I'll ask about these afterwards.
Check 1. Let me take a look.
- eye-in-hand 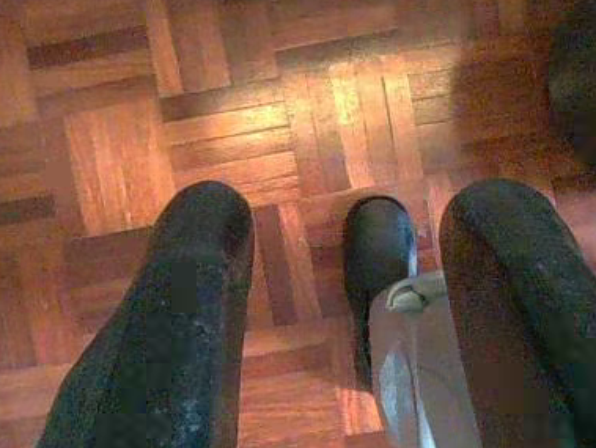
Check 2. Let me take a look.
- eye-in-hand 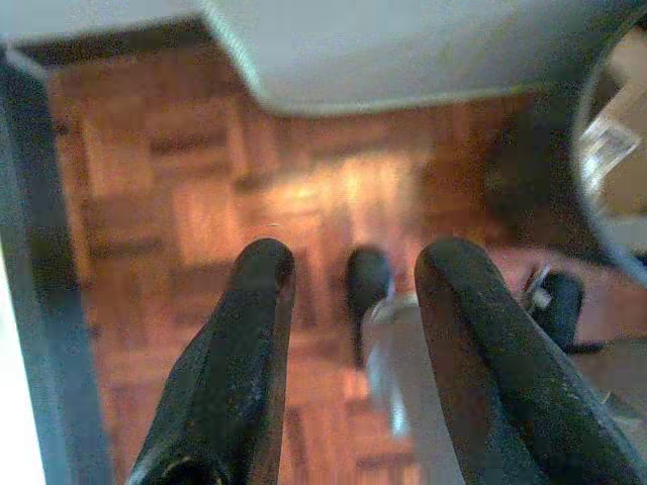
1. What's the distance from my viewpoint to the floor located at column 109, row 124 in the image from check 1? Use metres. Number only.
0.634
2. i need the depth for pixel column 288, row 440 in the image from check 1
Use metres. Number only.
0.664
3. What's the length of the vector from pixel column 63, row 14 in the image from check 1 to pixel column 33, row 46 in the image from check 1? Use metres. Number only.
0.044
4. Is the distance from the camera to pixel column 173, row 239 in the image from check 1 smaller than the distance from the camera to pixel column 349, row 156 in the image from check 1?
yes
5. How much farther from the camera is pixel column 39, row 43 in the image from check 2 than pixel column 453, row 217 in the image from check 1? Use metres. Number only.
0.470
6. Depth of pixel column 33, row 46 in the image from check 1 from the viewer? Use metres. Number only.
0.624
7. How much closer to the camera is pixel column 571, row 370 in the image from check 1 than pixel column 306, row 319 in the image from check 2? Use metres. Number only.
0.579
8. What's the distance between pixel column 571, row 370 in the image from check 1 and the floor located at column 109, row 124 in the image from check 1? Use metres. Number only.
0.621
